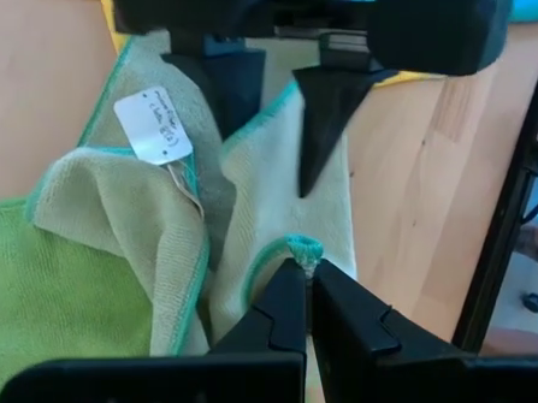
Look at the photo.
Swinging the camera to the left, is the pale olive green towel located at column 140, row 227 lost from view later or earlier than the middle of the current shot?
=> later
After a vertical flip (top swapped with bottom), which half of the image would the part of the pale olive green towel located at column 140, row 227 be in, left or right?
=> left
To make the centring error on the white care tag located at column 153, row 125 worse, should the camera be rotated right or left?
=> right
